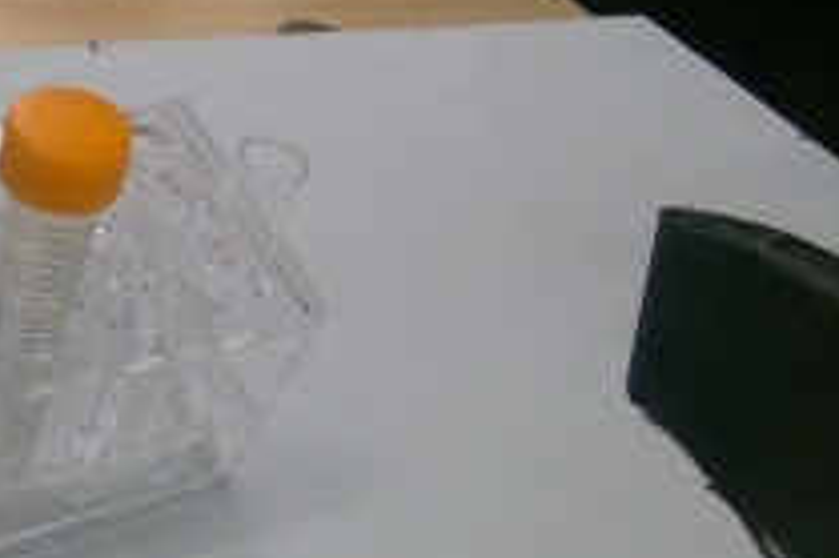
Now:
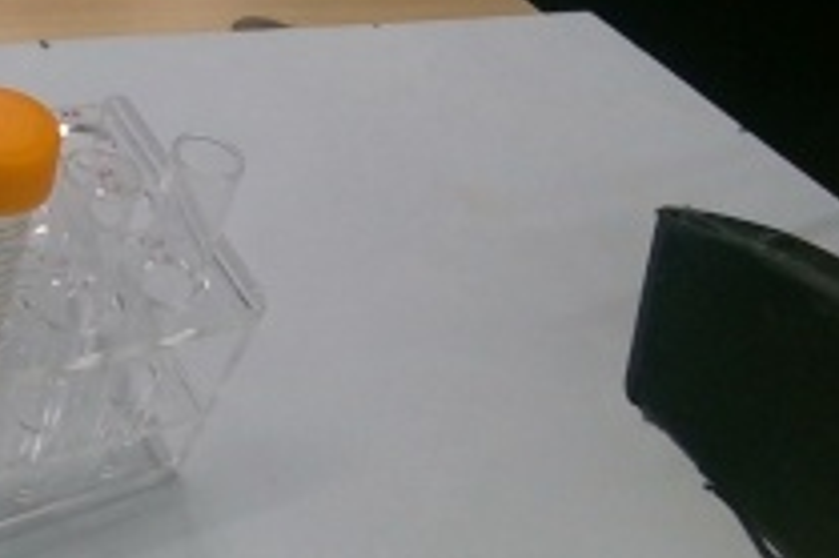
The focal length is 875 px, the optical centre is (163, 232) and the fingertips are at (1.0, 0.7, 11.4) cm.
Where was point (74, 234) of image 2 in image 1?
[133, 236]
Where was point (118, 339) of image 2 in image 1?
[176, 341]
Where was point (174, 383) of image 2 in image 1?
[230, 387]
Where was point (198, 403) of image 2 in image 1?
[254, 407]
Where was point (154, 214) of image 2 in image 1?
[213, 217]
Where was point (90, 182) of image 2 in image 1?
[151, 184]
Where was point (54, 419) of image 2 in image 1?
[110, 421]
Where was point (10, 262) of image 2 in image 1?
[76, 263]
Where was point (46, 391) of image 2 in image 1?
[102, 392]
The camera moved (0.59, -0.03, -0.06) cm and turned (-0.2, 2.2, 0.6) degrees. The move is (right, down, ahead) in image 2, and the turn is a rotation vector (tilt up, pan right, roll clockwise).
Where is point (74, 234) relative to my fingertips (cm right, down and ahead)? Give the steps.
Same point in image 1: (133, 236)
Lens distortion: small
Corrected for the turn = (133, 236) rotated by (0.2, -2.2, -0.6) degrees = (99, 233)
Shift in x = 99 - 74 = 25 px
Pixels from centre = 99 - 163 = -64 px
Depth = (focal length * move right - pixels from centre * move ahead) / shift = (875 * 0.59 - (-64) * (-0.06)) / 25 = (516.25 - 3.84) / 25 = 512.41 / 25 = 20.5 cm
Right of the camera = (x - centre x) * depth / focal length = (74 - 163) * 20.5 / 875 = -2.1 cm
Down from the camera = (y - centre y) * depth / focal length = (234 - 232) * 20.5 / 875 = 0.0 cm
From the fingertips = (right, down, depth) - fingertips = (-2.1, 0.0, 20.5) - (1.0, 0.7, 11.4) = (-3.1, -0.7, 9.1) cm
Is that point where the fingertips would close? no
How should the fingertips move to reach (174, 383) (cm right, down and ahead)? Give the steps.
Same point in image 1: (230, 387)
Lens distortion: small
Corrected for the turn = (230, 387) rotated by (0.2, -2.2, -0.6) degrees = (198, 383)
Shift in x = 198 - 174 = 24 px
Pixels from centre = 198 - 163 = 35 px
Depth = (focal length * move right - pixels from centre * move ahead) / shift = (875 * 0.59 - 35 * (-0.06)) / 24 = (516.25 - (-2.1)) / 24 = 518.35 / 24 = 21.6 cm
Right of the camera = (x - centre x) * depth / focal length = (174 - 163) * 21.6 / 875 = 0.3 cm
Down from the camera = (y - centre y) * depth / focal length = (383 - 232) * 21.6 / 875 = 3.7 cm
From the fingertips = (right, down, depth) - fingertips = (0.3, 3.7, 21.6) - (1.0, 0.7, 11.4) = (-0.7, 3.0, 10.2) cm
Is that point where the fingertips would close? no
